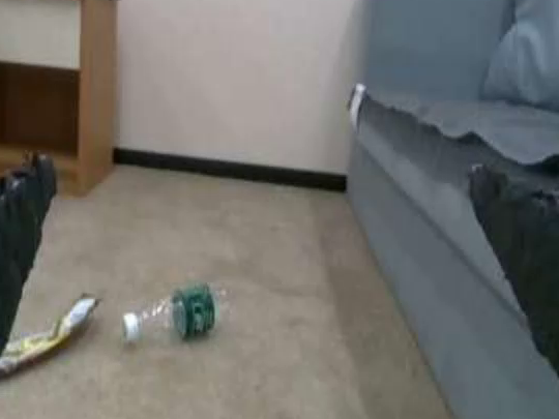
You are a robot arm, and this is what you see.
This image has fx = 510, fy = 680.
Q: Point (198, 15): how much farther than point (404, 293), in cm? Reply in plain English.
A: My estimate is 71 centimeters.
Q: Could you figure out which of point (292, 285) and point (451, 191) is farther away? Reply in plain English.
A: That's point (292, 285).
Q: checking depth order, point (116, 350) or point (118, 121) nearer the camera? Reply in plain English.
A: Point (116, 350), by the look of it.
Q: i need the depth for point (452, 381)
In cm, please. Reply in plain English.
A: Somewhere near 75 centimeters.
